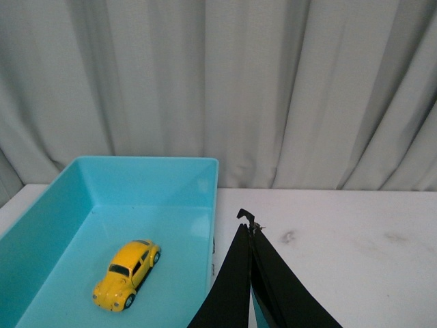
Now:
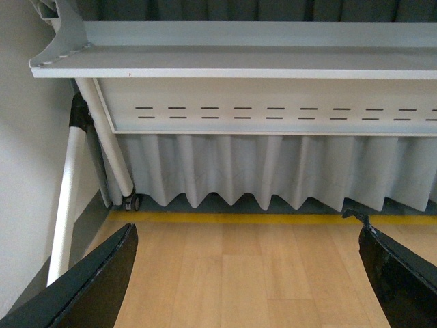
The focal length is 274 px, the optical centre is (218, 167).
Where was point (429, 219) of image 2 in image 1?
out of view
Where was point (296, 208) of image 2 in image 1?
hidden
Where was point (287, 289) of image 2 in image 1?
hidden
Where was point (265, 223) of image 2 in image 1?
hidden
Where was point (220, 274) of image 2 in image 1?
hidden
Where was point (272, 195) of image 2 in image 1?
hidden
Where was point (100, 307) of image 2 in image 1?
on the gripper
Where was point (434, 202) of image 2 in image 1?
out of view
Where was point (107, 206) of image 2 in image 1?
hidden
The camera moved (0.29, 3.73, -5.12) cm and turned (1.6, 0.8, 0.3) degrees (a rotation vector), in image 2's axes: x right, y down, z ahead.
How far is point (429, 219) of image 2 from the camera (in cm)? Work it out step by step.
Same point in image 1: out of view, so can't triangulate
Estimated depth ≈ 90.4 cm
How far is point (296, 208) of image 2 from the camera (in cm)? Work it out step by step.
Same point in image 1: hidden, so can't triangulate
Estimated depth ≈ 93.3 cm
